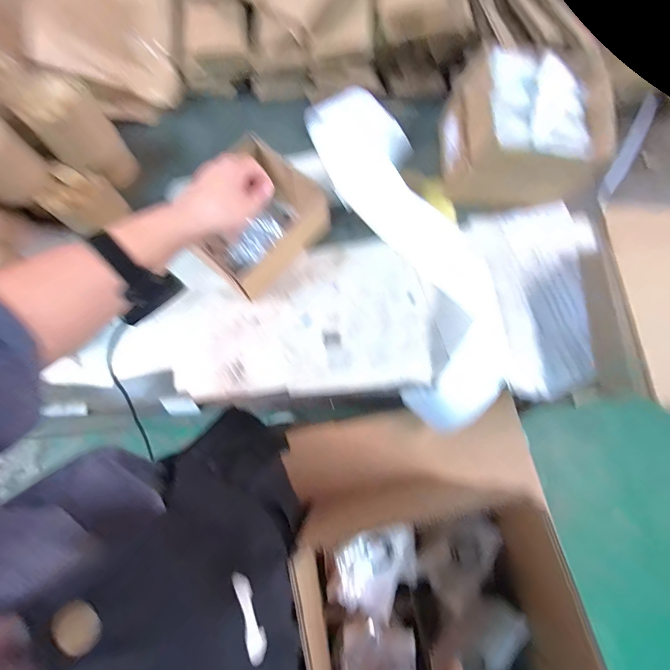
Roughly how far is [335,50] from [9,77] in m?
0.45

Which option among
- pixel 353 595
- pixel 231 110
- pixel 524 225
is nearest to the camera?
pixel 353 595

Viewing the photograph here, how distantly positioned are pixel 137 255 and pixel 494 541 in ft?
1.54

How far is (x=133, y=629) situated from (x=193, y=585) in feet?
0.21

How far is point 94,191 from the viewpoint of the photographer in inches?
21.48

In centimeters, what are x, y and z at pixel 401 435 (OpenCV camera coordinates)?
(12.6, 19.2, 67.9)

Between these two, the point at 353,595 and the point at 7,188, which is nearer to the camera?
the point at 353,595

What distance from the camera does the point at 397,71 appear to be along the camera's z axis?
61.2 centimetres

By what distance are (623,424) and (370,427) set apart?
1.14 m

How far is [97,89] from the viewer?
0.57m

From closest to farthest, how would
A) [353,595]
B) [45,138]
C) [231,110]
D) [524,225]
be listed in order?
[353,595] < [45,138] < [524,225] < [231,110]

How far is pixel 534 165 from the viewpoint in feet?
1.62

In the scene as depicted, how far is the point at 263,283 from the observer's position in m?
0.55

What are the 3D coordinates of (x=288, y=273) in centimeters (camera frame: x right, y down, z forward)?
(-7.3, -9.7, 56.3)

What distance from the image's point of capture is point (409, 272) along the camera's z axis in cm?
56.9

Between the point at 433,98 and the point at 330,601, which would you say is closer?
the point at 330,601

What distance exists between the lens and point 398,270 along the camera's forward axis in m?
0.57

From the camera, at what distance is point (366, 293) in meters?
0.56

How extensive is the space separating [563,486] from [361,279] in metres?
1.86

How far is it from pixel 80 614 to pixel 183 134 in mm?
736

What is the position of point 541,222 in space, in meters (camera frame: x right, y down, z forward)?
(0.342, -0.187, 0.589)

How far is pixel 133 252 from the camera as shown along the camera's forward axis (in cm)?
32.5
